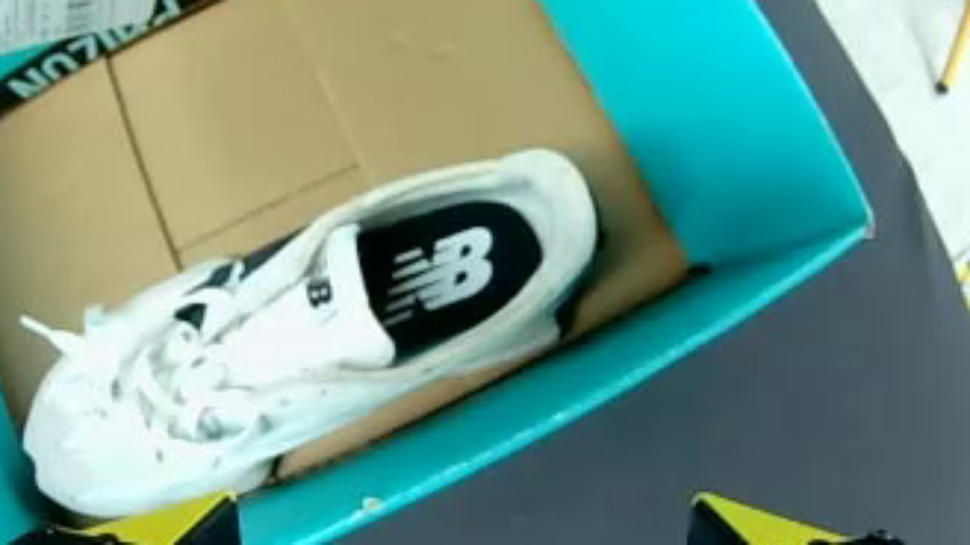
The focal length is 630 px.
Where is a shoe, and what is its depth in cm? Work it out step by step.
Pixel: (178, 399)
Edge pixels: (277, 241), (345, 423)
Apparent span = √((345 − 277)² + (423 − 241)²) = 194 px
Actual span ≈ 7.4 cm
Distance = focal length × actual span / apparent span = 630 × 7.4 / 194 = 24.0 cm
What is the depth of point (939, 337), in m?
0.368
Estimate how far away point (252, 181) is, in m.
0.324
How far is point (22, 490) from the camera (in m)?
0.263
